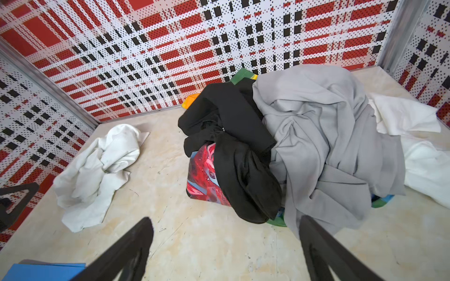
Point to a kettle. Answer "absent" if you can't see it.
absent
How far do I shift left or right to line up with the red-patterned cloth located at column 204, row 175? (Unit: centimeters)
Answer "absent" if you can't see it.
4.2 cm left
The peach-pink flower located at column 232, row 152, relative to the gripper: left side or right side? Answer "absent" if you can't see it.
absent
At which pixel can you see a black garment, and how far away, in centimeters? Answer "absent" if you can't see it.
column 231, row 136, 29.0 cm
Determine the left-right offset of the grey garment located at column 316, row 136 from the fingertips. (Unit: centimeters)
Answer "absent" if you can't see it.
14.5 cm right
